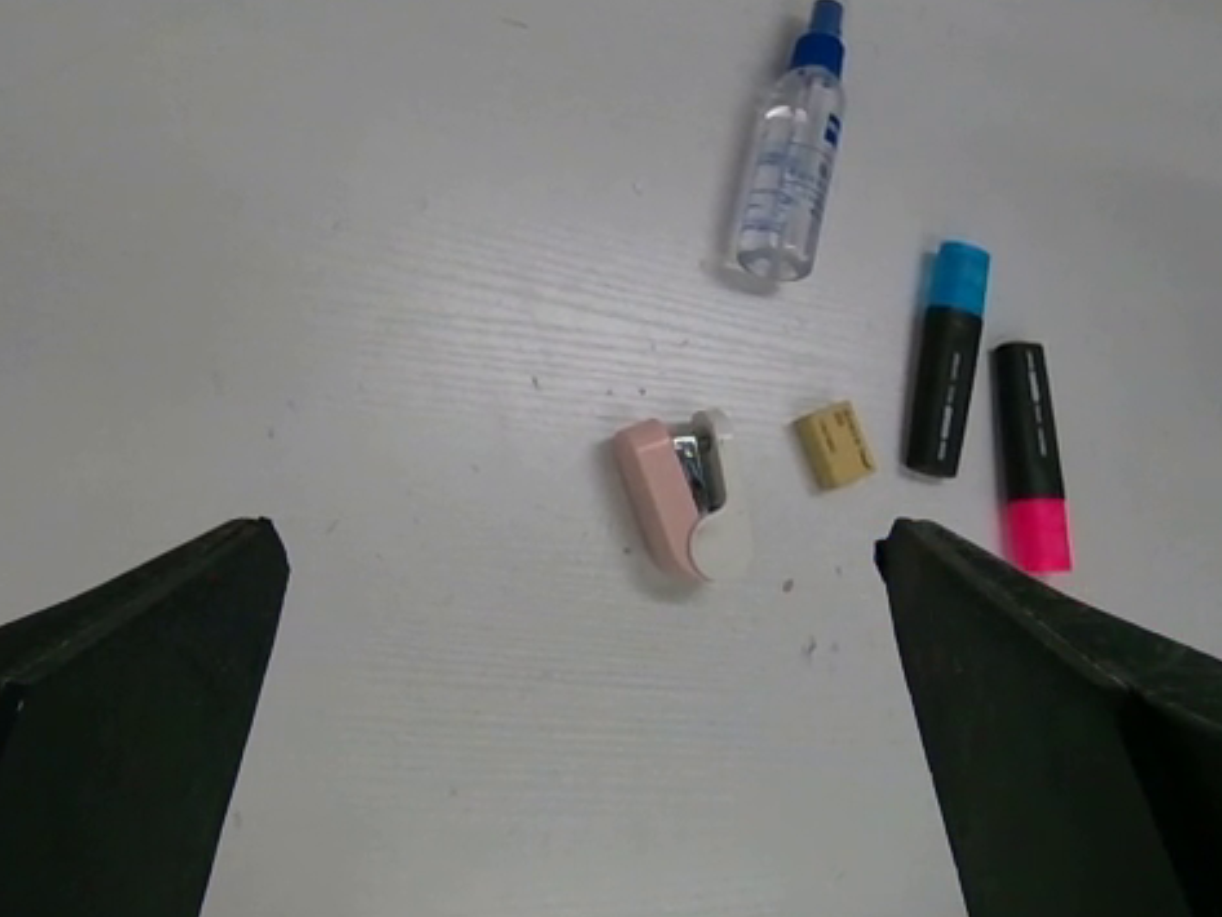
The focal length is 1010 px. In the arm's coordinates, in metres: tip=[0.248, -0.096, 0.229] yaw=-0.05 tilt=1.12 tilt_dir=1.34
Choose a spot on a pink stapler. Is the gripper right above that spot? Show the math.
Pink stapler: pixel (683, 502)
Spot straight below the gripper: (393, 596)
Gap right in the picture ≈ 0.100 m
Gap up in the picture ≈ 0.033 m
Picture right, in the arm's axes = (cos(yaw), sin(yaw)) = (cos(-0.05), sin(-0.05)) = (0.999, -0.050)
Picture up, in the arm's axes = (-sin(yaw), cos(yaw)) = (0.050, 0.999)
Move = gap right × picture right + gap up × picture up = 0.100 × (0.999, -0.050) + 0.033 × (0.050, 0.999) = (0.102, 0.028) m
Target = tip + move = (0.248, -0.096) + (0.102, 0.028) = (0.350, -0.068) m
Distance to move = √(0.102² + 0.028²) = 0.106 m
Lined up (within 0.02 m)? 0.106 ≥ 0.02, so no
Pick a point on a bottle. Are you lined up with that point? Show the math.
Bottle: pixel (786, 158)
Spot straight below the gripper: (393, 596)
Gap right in the picture ≈ 0.147 m
Gap up in the picture ≈ 0.175 m
Picture right, in the arm's axes = (cos(yaw), sin(yaw)) = (cos(-0.05), sin(-0.05)) = (0.999, -0.050)
Picture up, in the arm's axes = (-sin(yaw), cos(yaw)) = (0.050, 0.999)
Move = gap right × picture right + gap up × picture up = 0.147 × (0.999, -0.050) + 0.175 × (0.050, 0.999) = (0.156, 0.167) m
Target = tip + move = (0.248, -0.096) + (0.156, 0.167) = (0.404, 0.071) m
Distance to move = √(0.156² + 0.167²) = 0.229 m
Lined up (within 0.02 m)? 0.229 ≥ 0.02, so no
